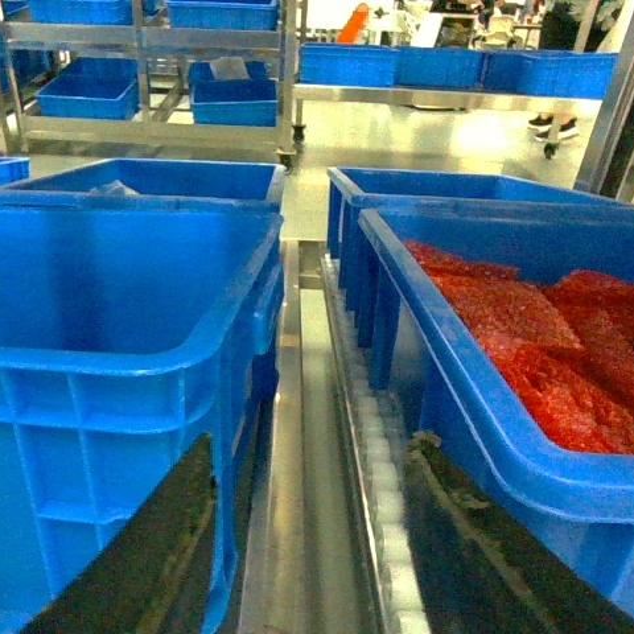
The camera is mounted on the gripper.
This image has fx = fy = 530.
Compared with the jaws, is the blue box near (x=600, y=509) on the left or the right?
right
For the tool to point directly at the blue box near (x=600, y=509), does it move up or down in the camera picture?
down
